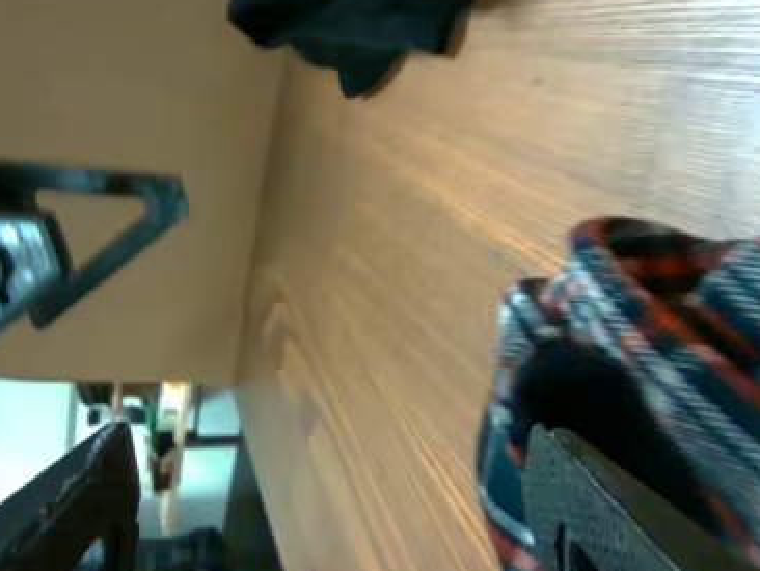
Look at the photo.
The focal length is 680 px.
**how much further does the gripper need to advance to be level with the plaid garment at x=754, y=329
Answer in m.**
0.039 meters

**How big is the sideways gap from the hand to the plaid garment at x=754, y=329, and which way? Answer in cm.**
8.0 centimeters right

